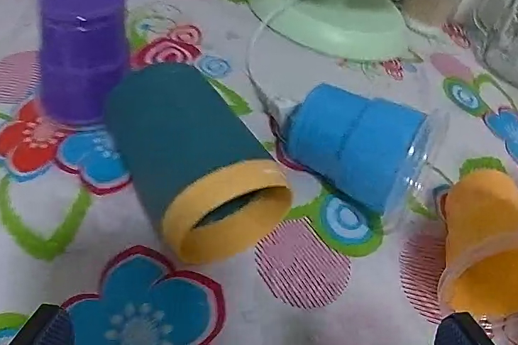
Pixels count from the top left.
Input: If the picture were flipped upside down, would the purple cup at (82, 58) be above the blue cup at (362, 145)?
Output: no
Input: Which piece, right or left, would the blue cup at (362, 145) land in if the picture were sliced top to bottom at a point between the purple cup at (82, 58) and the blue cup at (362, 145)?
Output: right
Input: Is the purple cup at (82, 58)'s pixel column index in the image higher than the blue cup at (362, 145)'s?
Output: no
